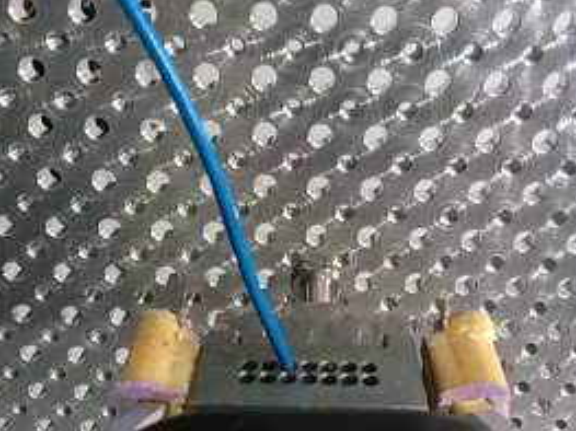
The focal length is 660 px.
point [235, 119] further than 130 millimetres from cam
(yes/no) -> yes
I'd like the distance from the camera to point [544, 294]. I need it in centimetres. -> 26.0 centimetres
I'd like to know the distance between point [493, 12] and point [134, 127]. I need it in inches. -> 5.0 inches
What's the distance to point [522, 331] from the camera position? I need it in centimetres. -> 26.7 centimetres
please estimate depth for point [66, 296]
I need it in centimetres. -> 26.9 centimetres
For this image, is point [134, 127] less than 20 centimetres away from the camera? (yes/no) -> no
